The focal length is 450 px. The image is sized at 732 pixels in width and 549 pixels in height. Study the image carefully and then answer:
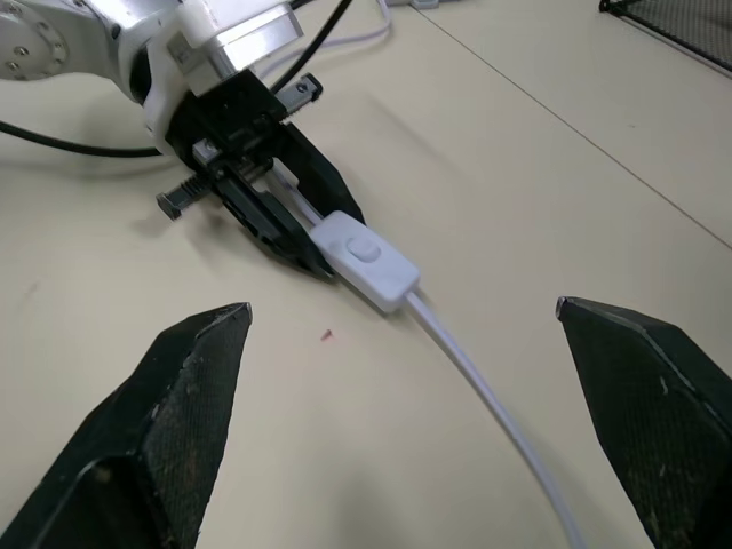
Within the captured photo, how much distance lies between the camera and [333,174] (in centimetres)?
23.8

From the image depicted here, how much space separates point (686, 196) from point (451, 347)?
0.20 meters

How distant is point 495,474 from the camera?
7.11 inches

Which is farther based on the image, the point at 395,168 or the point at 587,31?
the point at 587,31

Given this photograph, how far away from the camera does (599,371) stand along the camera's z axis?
0.09 meters

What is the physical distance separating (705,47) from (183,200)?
1.504ft

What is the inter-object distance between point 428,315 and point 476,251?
2.07 inches

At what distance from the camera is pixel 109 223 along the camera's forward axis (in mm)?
252

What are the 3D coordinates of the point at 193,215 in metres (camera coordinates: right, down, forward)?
(-0.095, -0.034, 0.258)

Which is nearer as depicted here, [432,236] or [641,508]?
[641,508]

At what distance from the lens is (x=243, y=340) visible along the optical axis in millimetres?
99

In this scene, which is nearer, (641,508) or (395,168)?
(641,508)

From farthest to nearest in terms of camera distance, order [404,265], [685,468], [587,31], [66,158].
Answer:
1. [587,31]
2. [66,158]
3. [404,265]
4. [685,468]

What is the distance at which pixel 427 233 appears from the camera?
257 mm

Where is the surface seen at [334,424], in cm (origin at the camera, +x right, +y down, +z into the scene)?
(-1.1, 6.4, 19.1)

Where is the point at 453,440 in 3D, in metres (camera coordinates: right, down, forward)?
(0.039, 0.070, 0.189)

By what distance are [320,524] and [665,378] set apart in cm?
14.1

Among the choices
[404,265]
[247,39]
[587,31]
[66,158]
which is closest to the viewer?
[247,39]

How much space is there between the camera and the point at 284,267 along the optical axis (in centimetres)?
24.1

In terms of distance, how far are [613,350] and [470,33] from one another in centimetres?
39.2

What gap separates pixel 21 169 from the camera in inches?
10.60

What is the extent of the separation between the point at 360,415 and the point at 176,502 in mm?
135

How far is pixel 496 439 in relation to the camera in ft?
0.62
